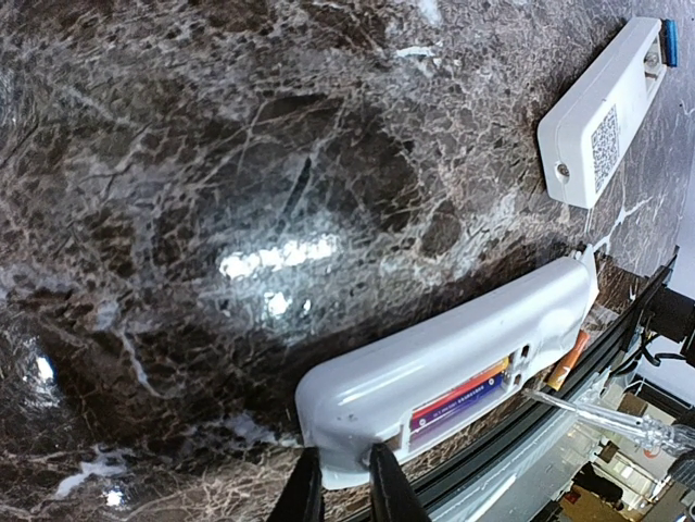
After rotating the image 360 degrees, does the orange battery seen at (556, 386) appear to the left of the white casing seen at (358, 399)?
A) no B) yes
A)
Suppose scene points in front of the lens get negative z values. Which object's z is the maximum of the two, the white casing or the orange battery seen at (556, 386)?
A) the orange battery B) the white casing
B)
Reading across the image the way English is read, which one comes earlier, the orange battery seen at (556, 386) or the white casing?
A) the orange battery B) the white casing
B)
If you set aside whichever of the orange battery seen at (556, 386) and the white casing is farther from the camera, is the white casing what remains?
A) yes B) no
A)
